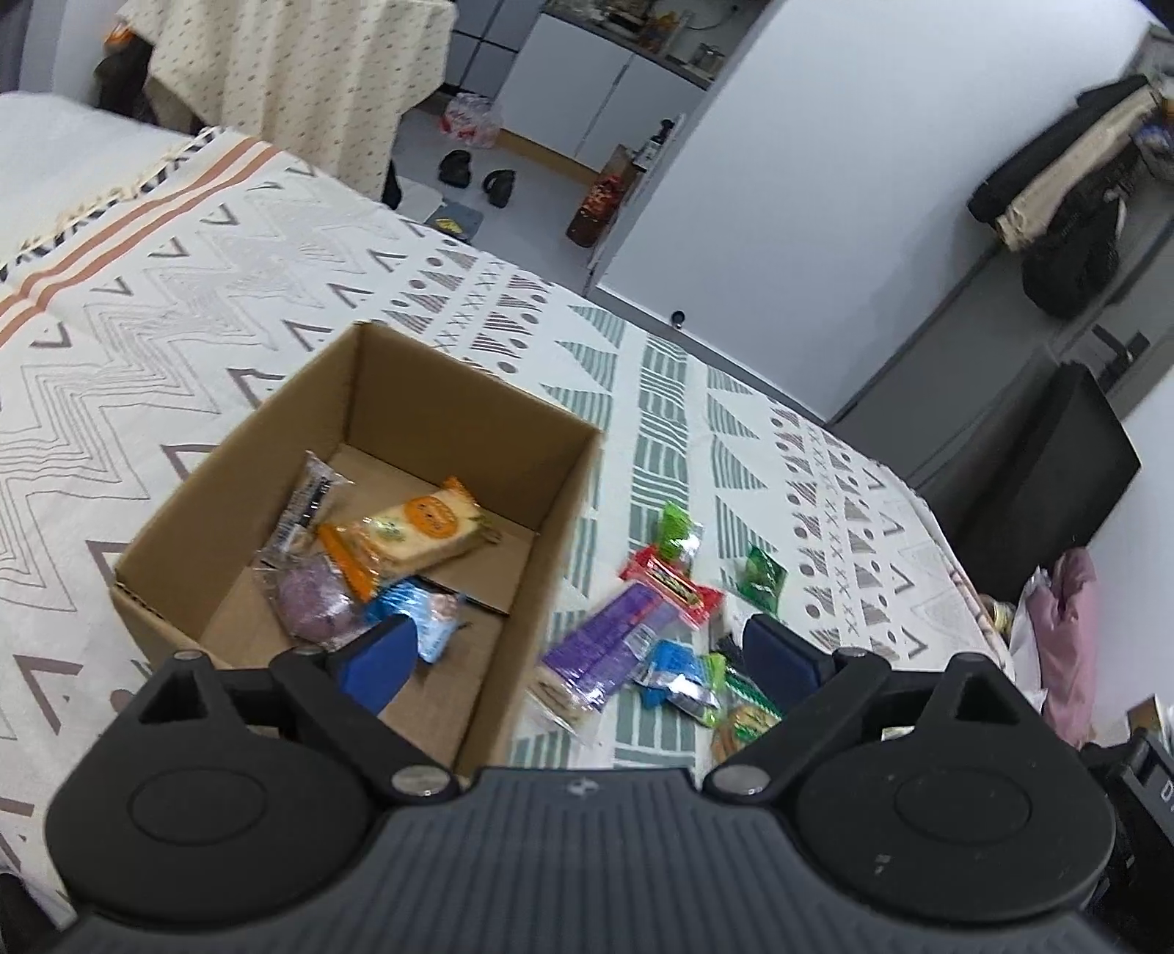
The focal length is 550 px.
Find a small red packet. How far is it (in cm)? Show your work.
Location: (690, 597)
Opposite edges: (631, 557), (712, 612)
Span in the image = √((712 − 631)² + (612 − 557)²) = 98 px
Physical span ≈ 7.1 cm
Depth = focal length × physical span ÷ span in the image = 550 × 7.1 ÷ 98 = 39.8 cm
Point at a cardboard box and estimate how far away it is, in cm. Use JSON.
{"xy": [381, 405], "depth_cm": 30.3}
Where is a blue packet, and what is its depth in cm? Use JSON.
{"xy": [434, 607], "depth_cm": 25.3}
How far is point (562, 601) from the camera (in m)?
0.337
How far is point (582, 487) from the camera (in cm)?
25.6
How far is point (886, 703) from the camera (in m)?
0.078
